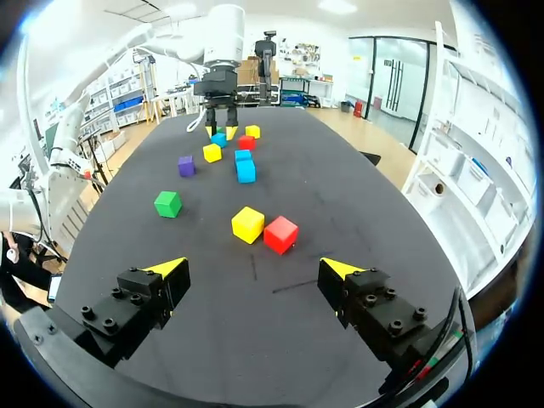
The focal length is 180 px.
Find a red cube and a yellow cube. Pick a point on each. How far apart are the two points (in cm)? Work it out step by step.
Red cube: pixel (280, 233), depth ≈ 20.3 cm
Yellow cube: pixel (248, 223), depth ≈ 21.5 cm
Difference in the image plane ≈ 3.9 cm
Depth difference = 21.5 - 20.3 = 1.2 cm
Distance = √(difference in the image plane² + depth difference²) = √(3.9² + 1.2²) = 4.1 cm
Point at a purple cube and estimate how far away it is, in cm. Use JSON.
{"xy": [185, 165], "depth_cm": 33.0}
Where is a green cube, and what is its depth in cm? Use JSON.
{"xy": [168, 204], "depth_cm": 23.9}
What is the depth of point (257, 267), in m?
0.203
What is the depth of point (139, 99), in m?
3.036
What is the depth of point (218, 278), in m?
0.190
